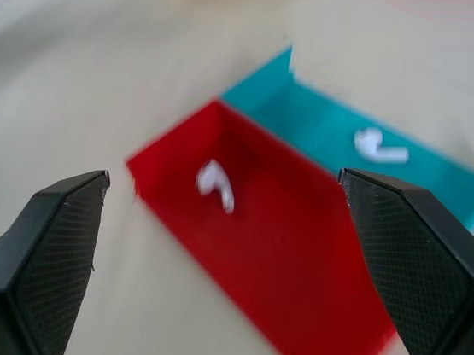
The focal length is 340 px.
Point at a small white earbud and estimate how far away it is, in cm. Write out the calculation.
Location: (211, 179)
Opposite edges: (200, 169), (234, 203)
Span in pixels = sqrt((234 - 200)^2 + (203 - 169)^2) = 48 px
Actual span: about 3.0 cm
Distance = focal length * actual span / span in pixels = 340 * 3.0 / 48 = 21.2 cm
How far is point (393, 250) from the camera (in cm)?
7.4
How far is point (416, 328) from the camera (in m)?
0.066
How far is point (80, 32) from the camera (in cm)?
38.0
